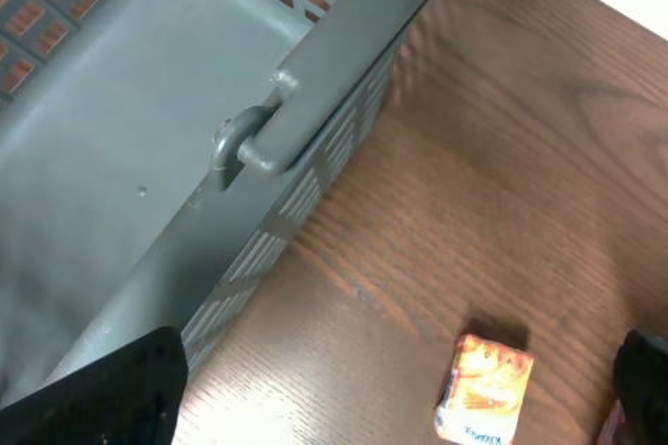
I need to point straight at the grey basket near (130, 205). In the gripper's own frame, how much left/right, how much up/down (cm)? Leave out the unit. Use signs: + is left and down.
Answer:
(21.2, 9.3)
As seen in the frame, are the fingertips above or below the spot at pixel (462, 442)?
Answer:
above
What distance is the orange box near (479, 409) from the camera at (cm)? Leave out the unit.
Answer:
32.2
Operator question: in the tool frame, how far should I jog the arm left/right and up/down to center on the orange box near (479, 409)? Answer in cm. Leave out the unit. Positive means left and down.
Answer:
(-5.8, 20.7)
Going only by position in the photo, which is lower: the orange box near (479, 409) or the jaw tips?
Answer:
the orange box near (479, 409)
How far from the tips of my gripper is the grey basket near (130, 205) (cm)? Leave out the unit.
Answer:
33.9
